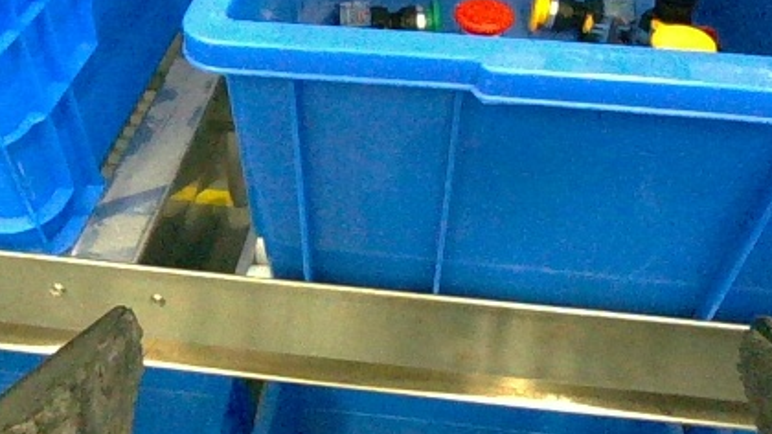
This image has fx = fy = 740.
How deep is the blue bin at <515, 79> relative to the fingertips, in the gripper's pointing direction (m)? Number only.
0.173
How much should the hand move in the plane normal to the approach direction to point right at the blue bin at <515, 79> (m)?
0.046 to the right; 0.037 down
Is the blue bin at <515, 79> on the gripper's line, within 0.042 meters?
No.
